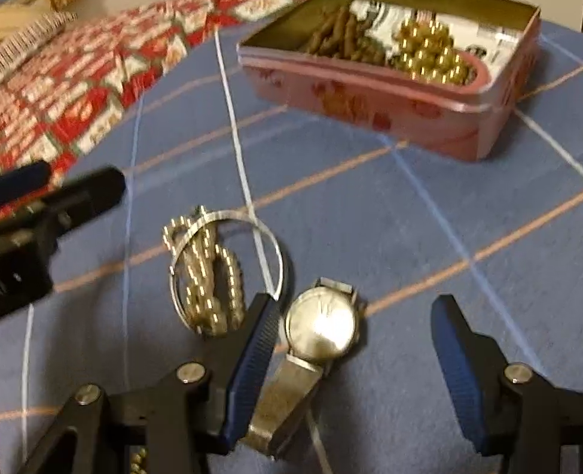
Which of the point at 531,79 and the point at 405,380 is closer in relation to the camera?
the point at 405,380

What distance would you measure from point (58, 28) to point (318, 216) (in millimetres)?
1926

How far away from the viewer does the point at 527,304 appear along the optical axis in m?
0.132

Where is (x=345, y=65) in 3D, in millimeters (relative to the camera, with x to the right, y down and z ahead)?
(29, -101, 198)

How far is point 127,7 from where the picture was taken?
6.220 ft

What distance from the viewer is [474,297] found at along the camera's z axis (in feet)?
0.471

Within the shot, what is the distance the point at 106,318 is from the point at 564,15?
4.884ft

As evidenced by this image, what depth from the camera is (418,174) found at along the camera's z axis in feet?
0.636

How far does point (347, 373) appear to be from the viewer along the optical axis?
144 mm

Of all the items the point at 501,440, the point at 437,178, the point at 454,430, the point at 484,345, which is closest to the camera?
the point at 501,440

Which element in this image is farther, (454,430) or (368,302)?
(368,302)

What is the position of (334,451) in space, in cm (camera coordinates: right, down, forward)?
(1.4, 8.5, 12.6)

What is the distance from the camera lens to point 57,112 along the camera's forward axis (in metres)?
0.439

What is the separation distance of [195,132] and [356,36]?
0.484ft

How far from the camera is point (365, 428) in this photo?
0.420ft

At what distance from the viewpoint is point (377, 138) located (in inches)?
8.68

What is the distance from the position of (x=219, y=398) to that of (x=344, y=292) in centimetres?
9.1

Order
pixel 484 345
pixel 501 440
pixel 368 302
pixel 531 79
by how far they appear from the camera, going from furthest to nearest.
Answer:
pixel 531 79 > pixel 368 302 > pixel 484 345 > pixel 501 440

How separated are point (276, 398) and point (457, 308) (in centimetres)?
7.6

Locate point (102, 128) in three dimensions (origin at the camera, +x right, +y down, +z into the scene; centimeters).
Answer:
(-22.3, -11.8, 37.2)

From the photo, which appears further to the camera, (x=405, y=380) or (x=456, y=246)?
(x=456, y=246)

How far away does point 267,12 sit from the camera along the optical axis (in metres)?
0.444

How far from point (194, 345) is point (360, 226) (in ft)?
0.342
